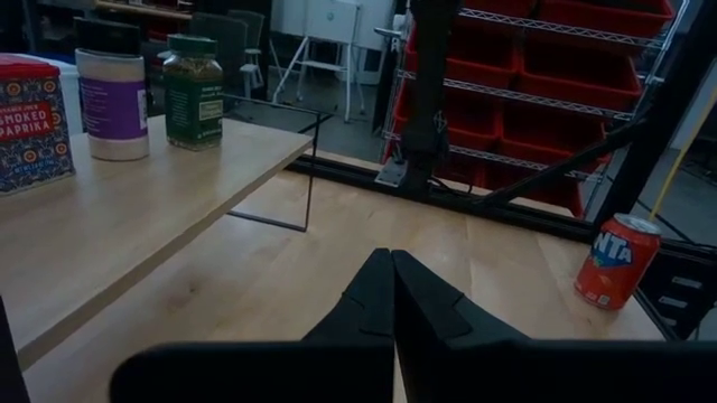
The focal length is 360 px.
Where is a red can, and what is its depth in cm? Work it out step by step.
Pixel: (615, 260)
Edges: (596, 306), (640, 218)
Size in pixels = √((640 - 596)² + (306 - 218)²) = 98 px
Physical size ≈ 13.5 cm
Depth = focal length · physical size / size in pixels = 360 · 13.5 / 98 = 49.6 cm
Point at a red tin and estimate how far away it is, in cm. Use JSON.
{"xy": [33, 121], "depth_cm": 24.7}
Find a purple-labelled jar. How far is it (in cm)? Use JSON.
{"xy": [110, 87], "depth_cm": 29.7}
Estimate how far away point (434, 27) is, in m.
0.54
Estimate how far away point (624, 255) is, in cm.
47.2
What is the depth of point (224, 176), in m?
0.34
